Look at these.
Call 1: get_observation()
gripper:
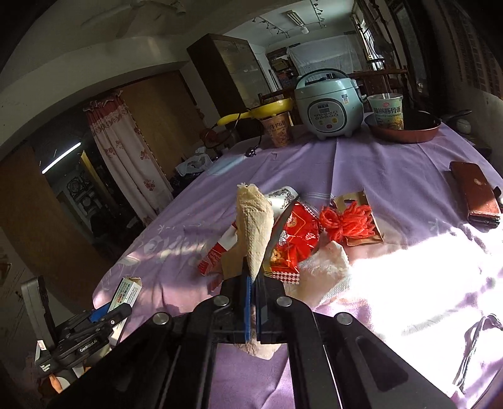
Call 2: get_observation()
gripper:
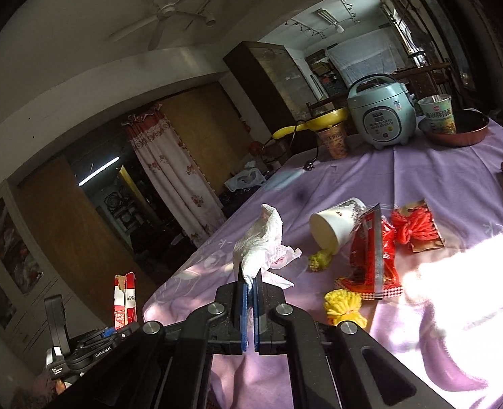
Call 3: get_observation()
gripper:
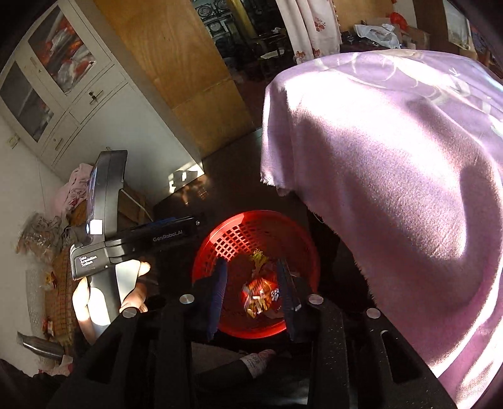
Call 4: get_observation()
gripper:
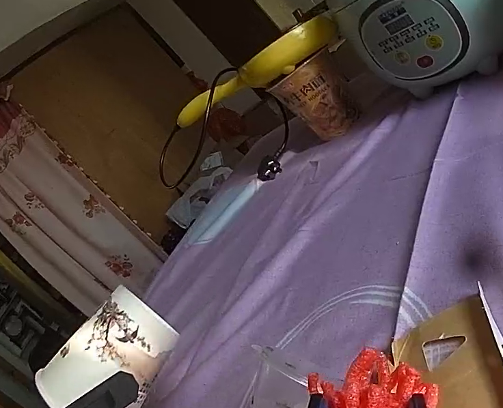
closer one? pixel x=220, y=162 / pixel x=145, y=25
pixel x=220, y=162
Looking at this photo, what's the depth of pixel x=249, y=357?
304 mm
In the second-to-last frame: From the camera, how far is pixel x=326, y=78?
135 mm
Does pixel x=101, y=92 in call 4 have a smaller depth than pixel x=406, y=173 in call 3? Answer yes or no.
no
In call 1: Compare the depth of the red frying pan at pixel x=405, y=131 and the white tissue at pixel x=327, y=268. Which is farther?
the red frying pan
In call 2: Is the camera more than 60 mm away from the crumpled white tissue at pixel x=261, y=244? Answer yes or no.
yes
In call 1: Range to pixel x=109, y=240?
3117 mm
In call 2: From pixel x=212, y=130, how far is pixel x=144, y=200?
2159 mm
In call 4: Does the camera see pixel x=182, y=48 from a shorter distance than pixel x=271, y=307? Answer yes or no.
no
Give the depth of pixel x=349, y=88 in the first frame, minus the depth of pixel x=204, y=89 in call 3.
-796 mm
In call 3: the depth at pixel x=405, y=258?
77 mm
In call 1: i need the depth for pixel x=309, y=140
592 mm
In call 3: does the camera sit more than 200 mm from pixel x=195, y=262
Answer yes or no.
yes
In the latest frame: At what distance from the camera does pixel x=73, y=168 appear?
1982 mm
